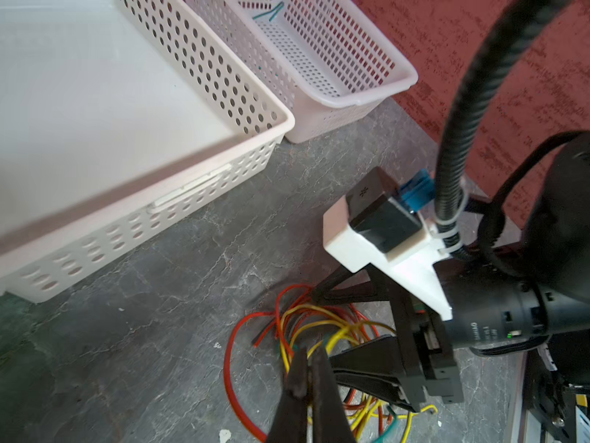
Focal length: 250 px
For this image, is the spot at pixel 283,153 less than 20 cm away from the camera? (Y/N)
N
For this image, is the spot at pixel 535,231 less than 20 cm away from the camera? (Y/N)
Y
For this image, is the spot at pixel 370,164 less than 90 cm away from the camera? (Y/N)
Y
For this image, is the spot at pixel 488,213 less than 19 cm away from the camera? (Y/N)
Y
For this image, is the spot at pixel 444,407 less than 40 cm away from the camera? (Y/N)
Y
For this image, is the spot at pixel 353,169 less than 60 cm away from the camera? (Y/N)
Y
